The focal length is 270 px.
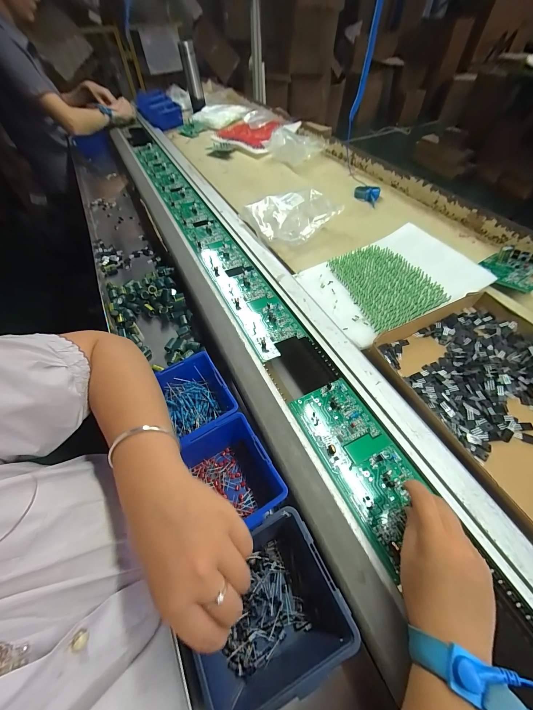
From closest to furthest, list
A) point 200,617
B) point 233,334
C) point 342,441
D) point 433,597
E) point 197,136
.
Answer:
point 200,617, point 433,597, point 342,441, point 233,334, point 197,136

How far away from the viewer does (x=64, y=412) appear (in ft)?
0.813

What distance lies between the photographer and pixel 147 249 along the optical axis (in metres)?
0.715

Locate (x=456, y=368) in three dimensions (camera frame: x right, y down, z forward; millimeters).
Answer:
(281, 20, 398)

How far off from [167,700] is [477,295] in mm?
608

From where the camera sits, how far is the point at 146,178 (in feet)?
2.843

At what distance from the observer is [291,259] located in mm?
608

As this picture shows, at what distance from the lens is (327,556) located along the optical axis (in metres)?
0.268

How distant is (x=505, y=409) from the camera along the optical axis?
14.10 inches

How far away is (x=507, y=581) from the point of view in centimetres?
26.3

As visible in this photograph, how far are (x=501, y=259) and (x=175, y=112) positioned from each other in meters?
1.444

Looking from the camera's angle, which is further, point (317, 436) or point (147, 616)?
point (317, 436)

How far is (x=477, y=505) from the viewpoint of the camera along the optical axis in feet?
0.961

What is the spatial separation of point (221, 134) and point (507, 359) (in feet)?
4.254

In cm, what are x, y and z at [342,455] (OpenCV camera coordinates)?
(9.5, 12.6, 33.7)

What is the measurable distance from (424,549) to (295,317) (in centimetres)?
35.4

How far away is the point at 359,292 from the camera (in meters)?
0.504

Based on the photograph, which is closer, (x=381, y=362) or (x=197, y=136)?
(x=381, y=362)

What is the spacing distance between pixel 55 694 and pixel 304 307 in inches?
18.40

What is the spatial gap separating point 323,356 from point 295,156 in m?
0.804

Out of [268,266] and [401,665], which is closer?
[401,665]

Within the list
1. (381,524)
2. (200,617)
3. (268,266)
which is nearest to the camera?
(200,617)

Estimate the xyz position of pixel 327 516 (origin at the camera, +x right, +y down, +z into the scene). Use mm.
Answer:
(65, 173, 288)
